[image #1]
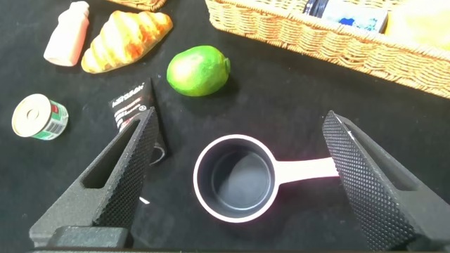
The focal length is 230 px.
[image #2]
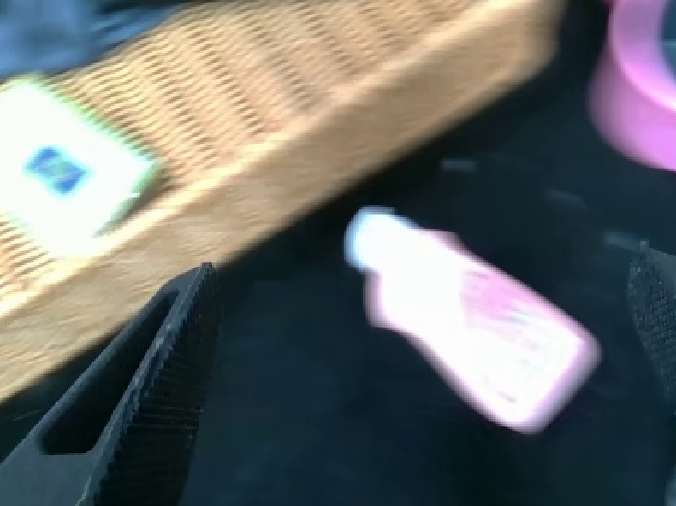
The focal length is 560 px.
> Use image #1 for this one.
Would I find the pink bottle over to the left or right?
Left
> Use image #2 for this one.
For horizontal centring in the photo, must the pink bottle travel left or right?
Left
